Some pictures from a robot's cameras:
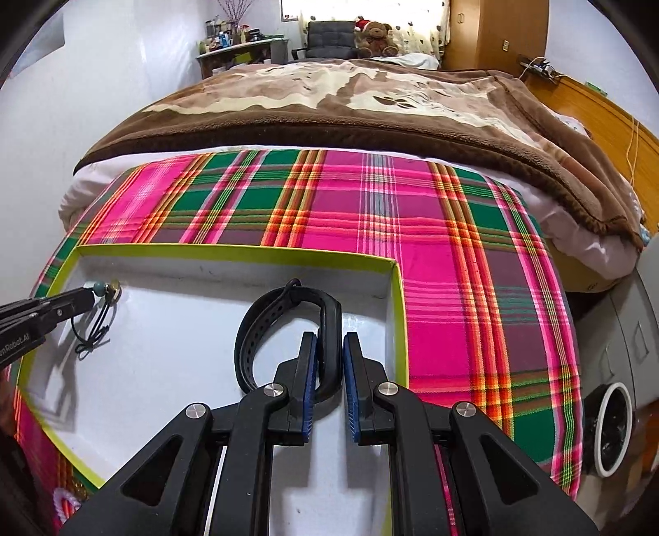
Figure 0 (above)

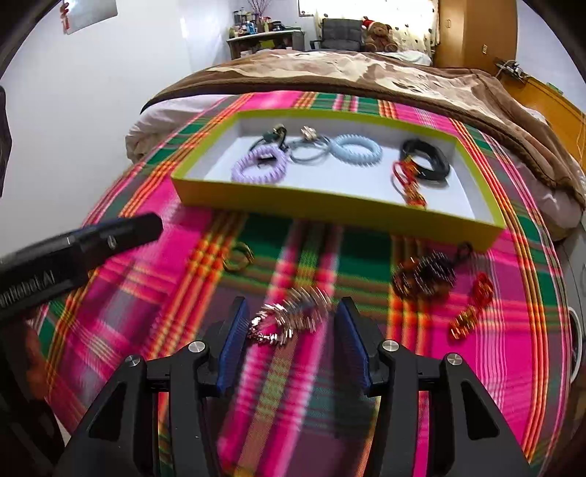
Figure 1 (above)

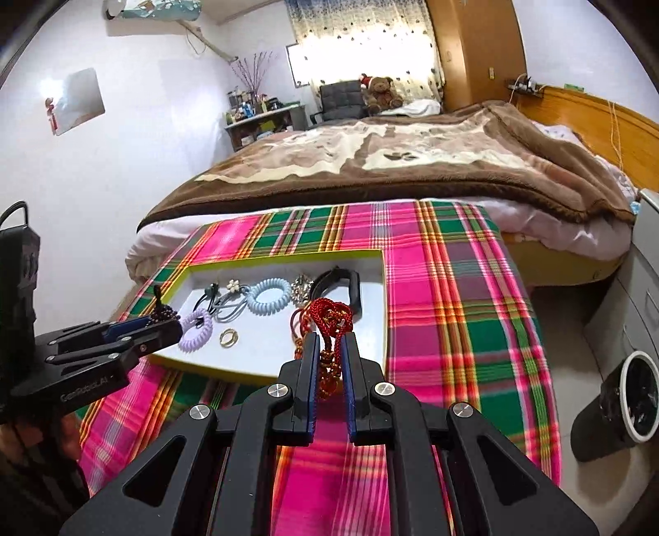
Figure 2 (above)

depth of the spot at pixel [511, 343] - 182 mm.
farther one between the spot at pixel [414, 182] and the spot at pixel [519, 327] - The spot at pixel [414, 182].
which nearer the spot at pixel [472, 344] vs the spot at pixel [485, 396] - The spot at pixel [485, 396].
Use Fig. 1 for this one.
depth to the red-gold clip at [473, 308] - 108 mm.
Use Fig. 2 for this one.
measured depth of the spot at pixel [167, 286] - 368 mm.
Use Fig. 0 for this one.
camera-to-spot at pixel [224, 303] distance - 149 mm.
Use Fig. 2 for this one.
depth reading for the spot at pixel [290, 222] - 433 mm.
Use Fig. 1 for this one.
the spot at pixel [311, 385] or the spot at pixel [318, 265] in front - The spot at pixel [311, 385].
